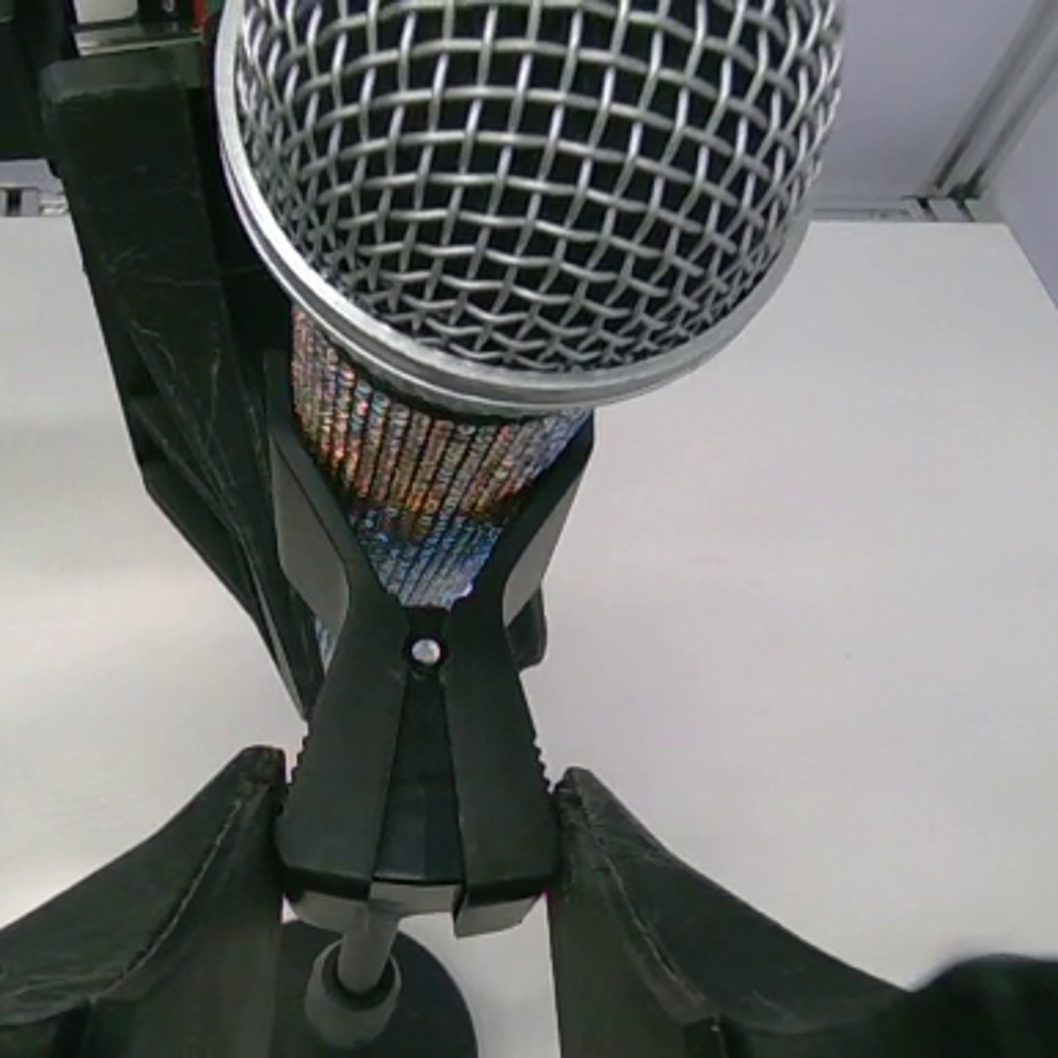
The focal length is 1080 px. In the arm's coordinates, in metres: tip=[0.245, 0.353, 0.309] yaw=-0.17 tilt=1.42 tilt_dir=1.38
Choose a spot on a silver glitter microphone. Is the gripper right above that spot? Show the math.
Silver glitter microphone: at (523, 212)
Where the gripper would land: (417, 787)
Error right in the picture: about 0.000 m
Error up in the picture: about 0.025 m
Picture right, in the arm's axes = (cos(yaw), sin(yaw)) = (cos(-0.17), sin(-0.17)) = (0.986, -0.169)
Picture up, in the arm's axes = (-sin(yaw), cos(yaw)) = (0.169, 0.986)
Move = error right * picture right + error up * picture up = 0.000 * (0.986, -0.169) + 0.025 * (0.169, 0.986) = (0.004, 0.025) m
Goal = tip + move = (0.245, 0.353) + (0.004, 0.025) = (0.249, 0.378) m
Length of the move = sqrt(0.004^2 + 0.025^2) = 0.025 m
Lined up (within 0.02 m)? 0.025 >= 0.02, so no
